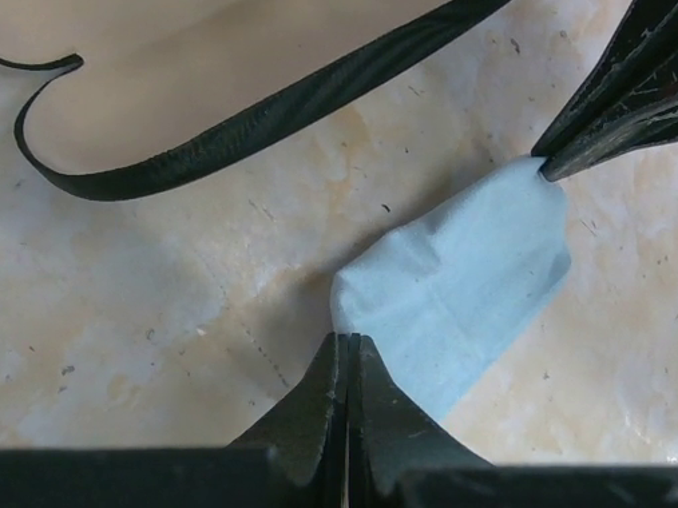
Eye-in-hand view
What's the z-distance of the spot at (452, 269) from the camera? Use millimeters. 190mm
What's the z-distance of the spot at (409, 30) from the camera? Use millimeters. 148mm
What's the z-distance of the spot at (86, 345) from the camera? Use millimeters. 152mm
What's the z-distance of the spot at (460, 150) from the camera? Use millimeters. 215mm
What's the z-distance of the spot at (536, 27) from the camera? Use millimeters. 241mm
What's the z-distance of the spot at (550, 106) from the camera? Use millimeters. 239mm
